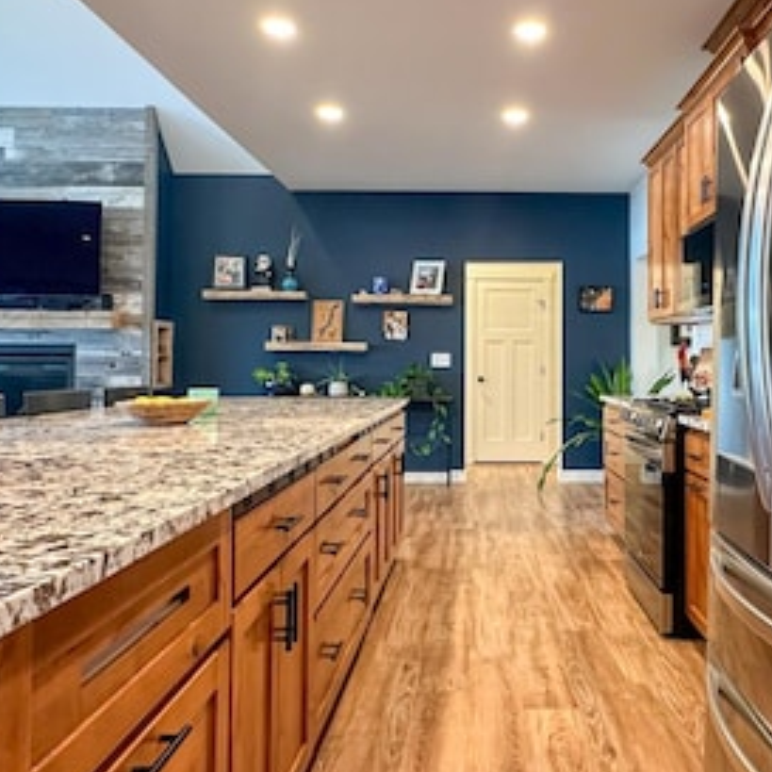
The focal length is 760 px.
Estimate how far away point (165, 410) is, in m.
2.160
